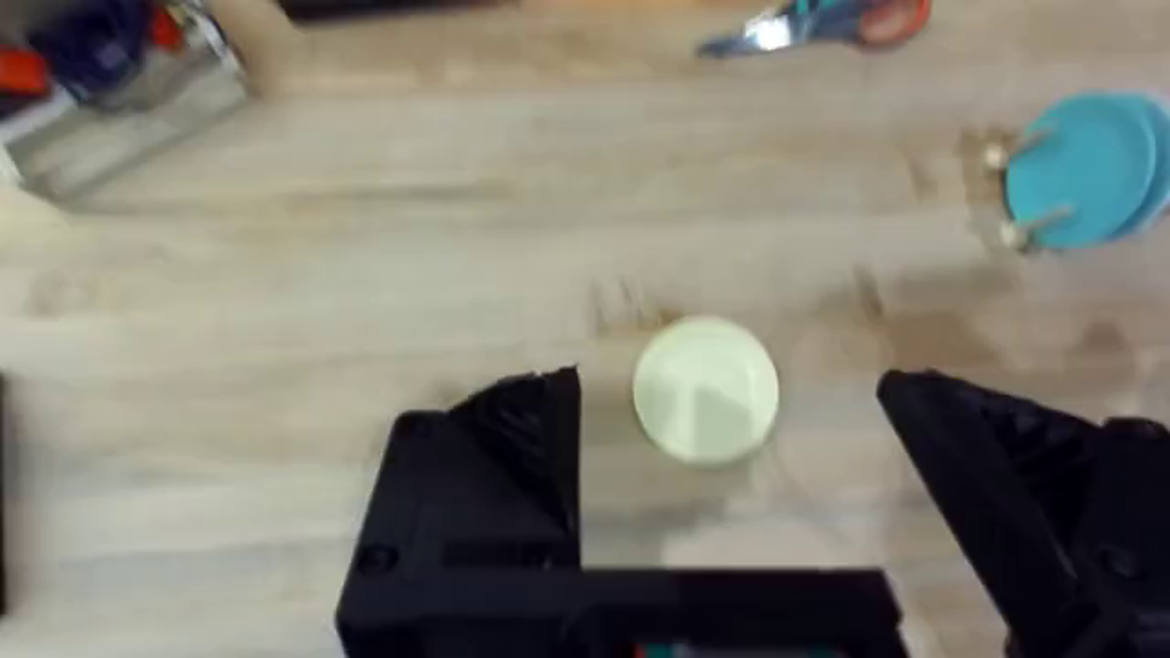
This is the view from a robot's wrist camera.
Quick check: width of the cream plate seen at (706, 388)?
[1] 6.7 inches
[2] 3.1 inches
[3] 2.1 inches
[4] 4.5 inches
Answer: 4
